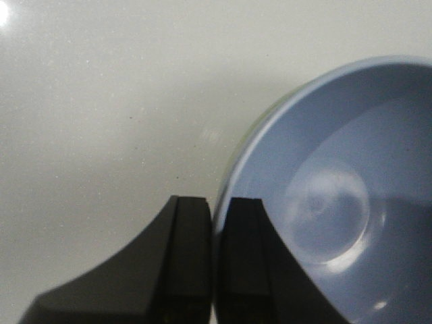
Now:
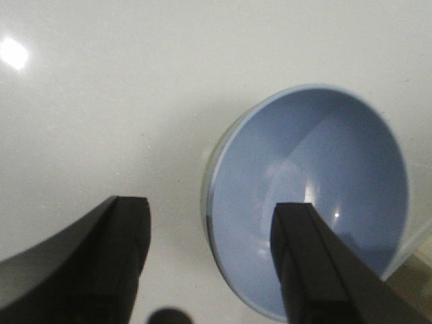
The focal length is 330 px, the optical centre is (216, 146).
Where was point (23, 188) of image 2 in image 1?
out of view
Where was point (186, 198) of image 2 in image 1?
hidden
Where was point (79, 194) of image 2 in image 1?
[44, 192]
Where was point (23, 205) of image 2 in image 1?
out of view
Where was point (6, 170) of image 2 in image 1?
out of view
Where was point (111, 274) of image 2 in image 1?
on the gripper
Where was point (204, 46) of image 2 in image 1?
out of view
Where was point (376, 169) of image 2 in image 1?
out of view
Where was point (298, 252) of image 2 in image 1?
on the gripper
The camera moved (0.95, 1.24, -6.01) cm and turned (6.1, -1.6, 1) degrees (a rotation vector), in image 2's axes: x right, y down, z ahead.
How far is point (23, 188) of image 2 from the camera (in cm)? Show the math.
Match in image 1: out of view, so can't triangulate
Estimated depth: about 24.7 cm
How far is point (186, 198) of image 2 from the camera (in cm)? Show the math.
Match in image 1: hidden, so can't triangulate
Estimated depth: about 25.6 cm
